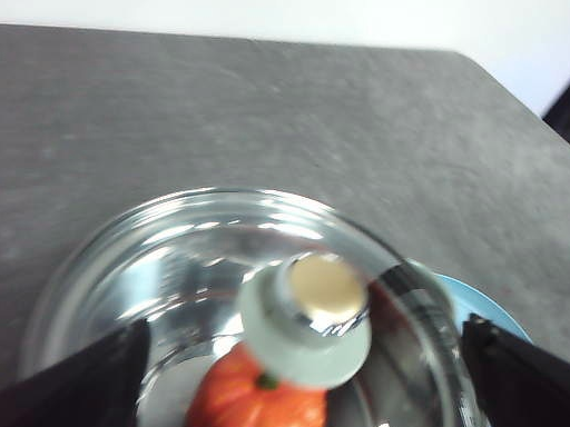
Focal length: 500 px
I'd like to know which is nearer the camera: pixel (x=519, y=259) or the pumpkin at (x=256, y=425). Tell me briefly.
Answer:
Should be the pumpkin at (x=256, y=425).
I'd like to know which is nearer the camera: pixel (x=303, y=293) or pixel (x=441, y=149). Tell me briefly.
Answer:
Should be pixel (x=303, y=293).
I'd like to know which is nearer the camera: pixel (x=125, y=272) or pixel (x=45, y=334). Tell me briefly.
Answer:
Should be pixel (x=45, y=334).
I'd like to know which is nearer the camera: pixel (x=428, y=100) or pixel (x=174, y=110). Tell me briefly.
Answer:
Should be pixel (x=174, y=110).
